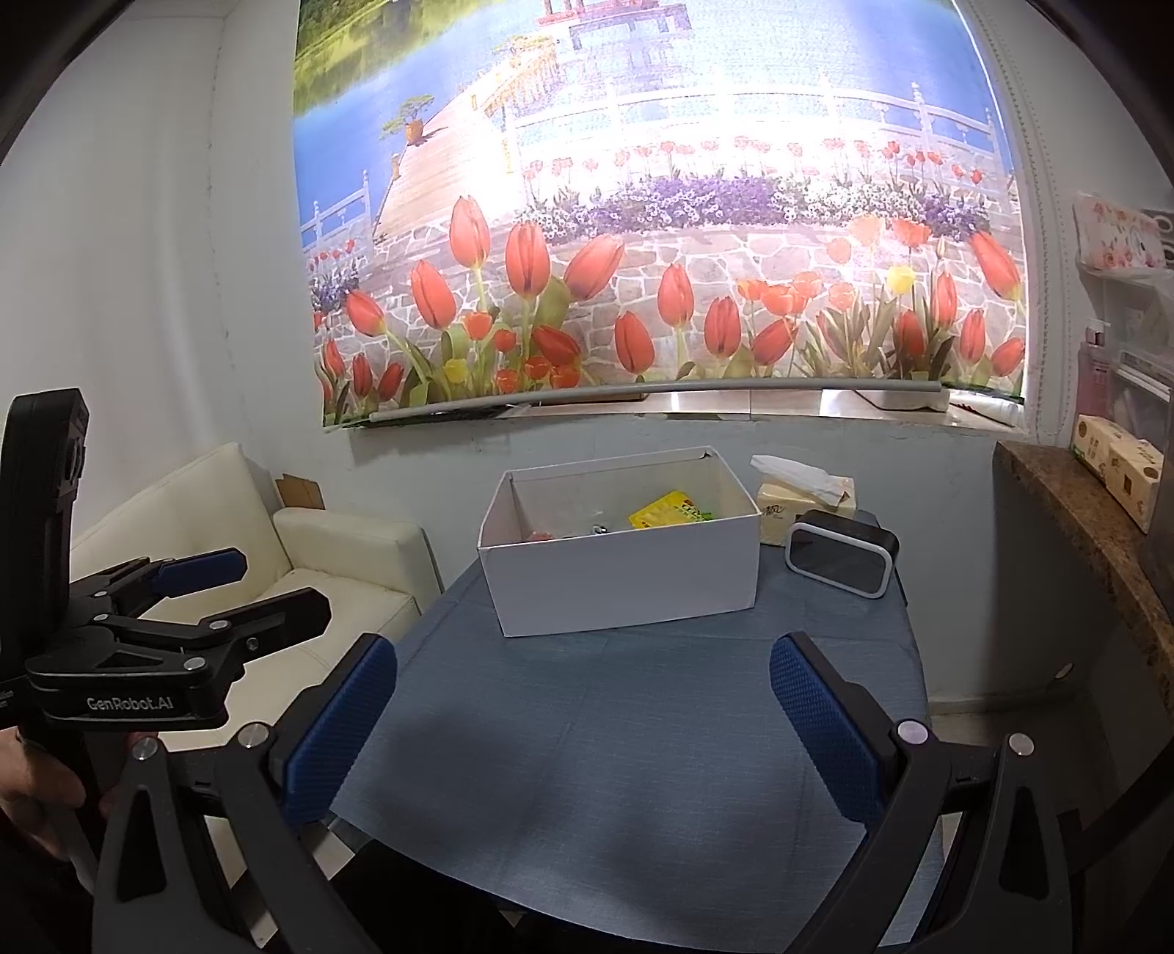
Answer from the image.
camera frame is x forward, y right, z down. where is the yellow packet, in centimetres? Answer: [58.0, 12.5, 0.1]
